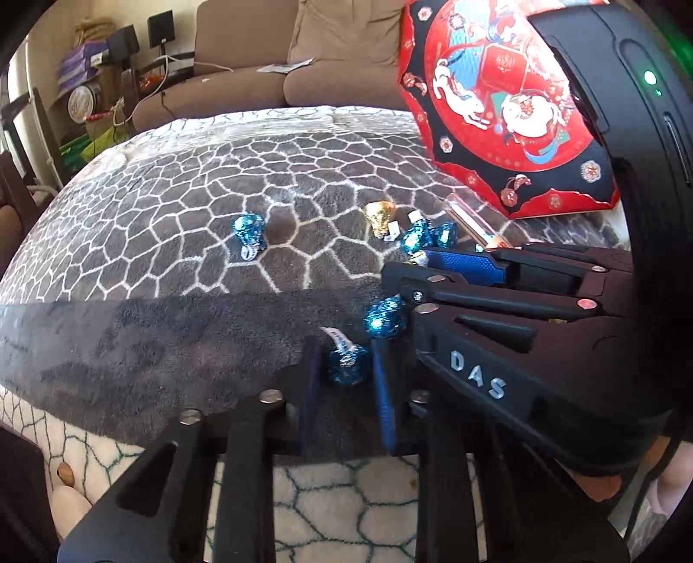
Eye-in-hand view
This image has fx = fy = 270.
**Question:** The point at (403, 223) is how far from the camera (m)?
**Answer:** It's about 0.187 m away.

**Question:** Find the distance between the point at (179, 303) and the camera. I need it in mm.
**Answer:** It's about 136 mm away.

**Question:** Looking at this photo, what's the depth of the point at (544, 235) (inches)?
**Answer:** The depth is 7.8 in.

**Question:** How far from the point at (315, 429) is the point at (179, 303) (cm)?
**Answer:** I'd say 10.5 cm.

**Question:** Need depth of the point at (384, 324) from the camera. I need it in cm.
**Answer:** Somewhere near 12.5 cm.

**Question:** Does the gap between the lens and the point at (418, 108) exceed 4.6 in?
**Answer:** yes

